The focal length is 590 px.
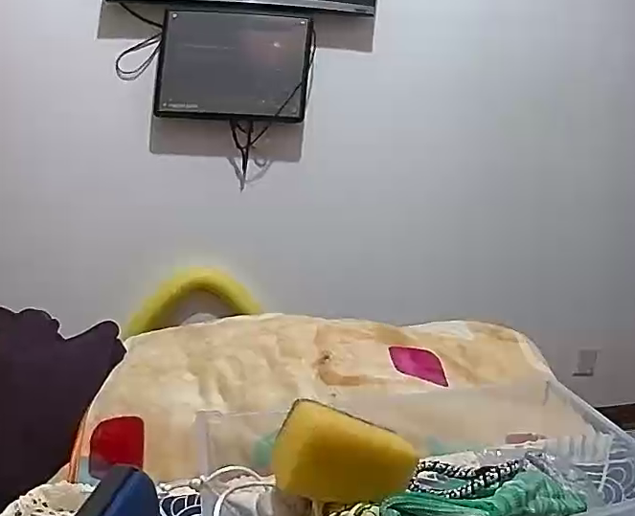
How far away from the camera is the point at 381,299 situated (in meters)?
1.73

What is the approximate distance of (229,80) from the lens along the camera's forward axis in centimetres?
147.5

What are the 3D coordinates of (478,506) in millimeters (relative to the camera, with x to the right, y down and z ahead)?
(67, 106, 229)

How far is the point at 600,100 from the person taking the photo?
1.72m

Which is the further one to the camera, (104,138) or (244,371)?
(104,138)

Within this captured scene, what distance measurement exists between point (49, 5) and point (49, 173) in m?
0.47

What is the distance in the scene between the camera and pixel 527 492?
248 mm

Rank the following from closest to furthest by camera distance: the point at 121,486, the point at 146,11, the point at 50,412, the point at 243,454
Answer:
1. the point at 121,486
2. the point at 243,454
3. the point at 50,412
4. the point at 146,11

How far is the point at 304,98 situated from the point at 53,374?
1.02 m

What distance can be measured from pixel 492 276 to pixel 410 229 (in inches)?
12.37

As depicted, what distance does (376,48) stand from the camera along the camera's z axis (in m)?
1.59

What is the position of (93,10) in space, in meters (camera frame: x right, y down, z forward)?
(-0.635, -0.685, 1.449)

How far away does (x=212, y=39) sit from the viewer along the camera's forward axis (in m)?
1.45

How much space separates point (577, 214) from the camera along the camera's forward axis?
178.1cm

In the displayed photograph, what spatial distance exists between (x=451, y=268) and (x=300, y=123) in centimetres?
62.4

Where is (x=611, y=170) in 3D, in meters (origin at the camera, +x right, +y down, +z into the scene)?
(0.966, -0.307, 1.775)

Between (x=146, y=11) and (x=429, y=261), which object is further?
(x=429, y=261)

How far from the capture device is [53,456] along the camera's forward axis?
65.3cm

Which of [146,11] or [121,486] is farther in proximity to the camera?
[146,11]

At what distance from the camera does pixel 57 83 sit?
4.826ft

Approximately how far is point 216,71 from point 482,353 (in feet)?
3.25

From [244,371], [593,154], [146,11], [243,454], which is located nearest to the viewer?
[243,454]

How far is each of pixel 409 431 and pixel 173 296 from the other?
1298mm
